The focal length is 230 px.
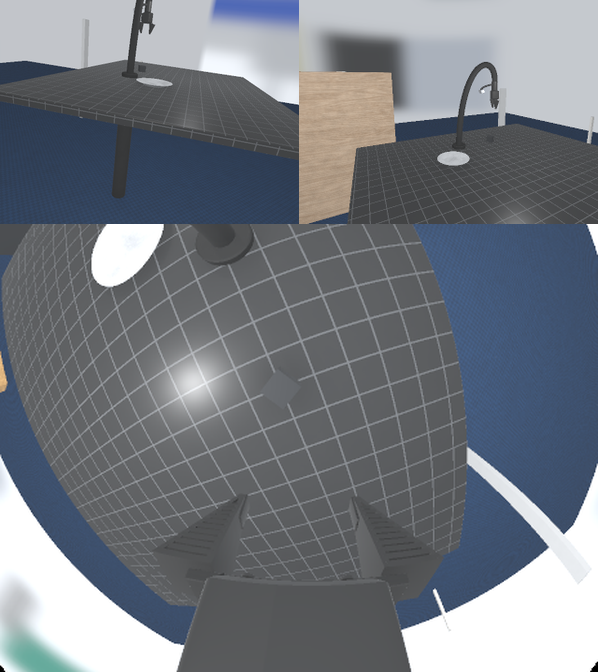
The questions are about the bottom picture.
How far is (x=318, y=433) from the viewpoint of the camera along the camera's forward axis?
38.0 centimetres

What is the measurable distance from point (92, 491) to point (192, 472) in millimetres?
373

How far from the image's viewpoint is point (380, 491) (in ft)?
1.418

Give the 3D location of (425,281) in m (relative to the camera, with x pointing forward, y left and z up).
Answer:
(0.266, -0.204, 0.267)

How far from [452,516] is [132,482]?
2.536 feet

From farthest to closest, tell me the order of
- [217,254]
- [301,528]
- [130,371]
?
1. [301,528]
2. [130,371]
3. [217,254]

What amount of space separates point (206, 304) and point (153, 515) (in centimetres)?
47.9

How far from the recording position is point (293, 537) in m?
0.485

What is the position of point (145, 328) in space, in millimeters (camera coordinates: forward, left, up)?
(297, 264, 202)

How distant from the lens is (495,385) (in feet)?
3.581

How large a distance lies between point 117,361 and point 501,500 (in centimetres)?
258.5

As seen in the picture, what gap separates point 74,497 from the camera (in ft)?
1.542

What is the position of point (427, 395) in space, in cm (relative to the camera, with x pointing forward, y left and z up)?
(35.0, -22.1, 8.9)

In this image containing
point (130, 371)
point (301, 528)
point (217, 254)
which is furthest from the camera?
point (301, 528)

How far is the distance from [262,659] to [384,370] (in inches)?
14.62

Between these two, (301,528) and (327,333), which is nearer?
(327,333)

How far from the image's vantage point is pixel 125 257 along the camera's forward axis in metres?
0.228

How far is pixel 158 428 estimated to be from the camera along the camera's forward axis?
37.6cm

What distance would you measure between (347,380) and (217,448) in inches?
9.81

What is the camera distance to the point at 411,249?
24.2cm

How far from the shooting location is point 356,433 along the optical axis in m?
0.380

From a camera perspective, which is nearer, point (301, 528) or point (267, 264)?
point (267, 264)

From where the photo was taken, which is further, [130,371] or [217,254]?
[130,371]
